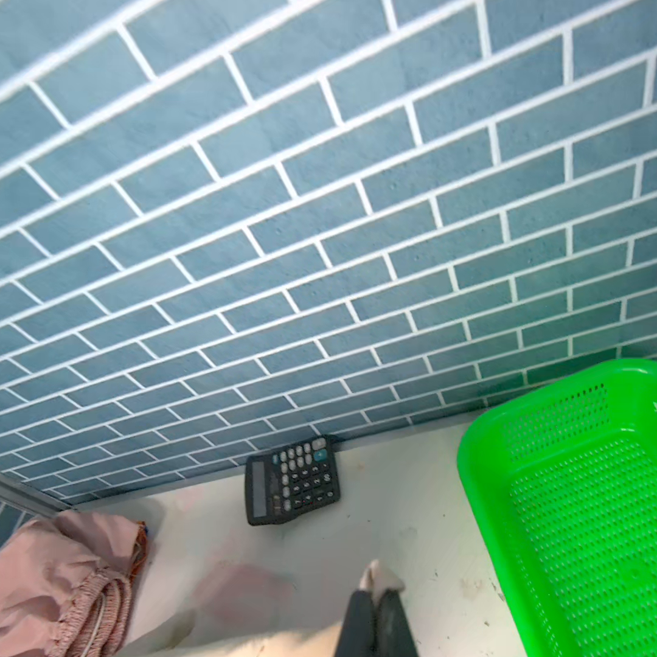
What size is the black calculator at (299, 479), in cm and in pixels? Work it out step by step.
Actual size ≈ 14.9 cm
Edge pixels: (245, 495), (336, 469)
Size in the image = √((336 − 245)² + (495 − 469)²) = 95 px
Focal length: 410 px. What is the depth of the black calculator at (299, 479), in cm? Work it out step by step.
Distance from the camera = focal length × actual size / size in the image = 410 × 14.9 / 95 = 64.3 cm
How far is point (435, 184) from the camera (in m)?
0.39
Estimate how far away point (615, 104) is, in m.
0.34
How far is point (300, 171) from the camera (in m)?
0.38
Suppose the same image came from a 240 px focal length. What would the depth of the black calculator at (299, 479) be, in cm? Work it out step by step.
Distance from the camera = focal length × actual size / size in the image = 240 × 14.9 / 95 = 37.6 cm
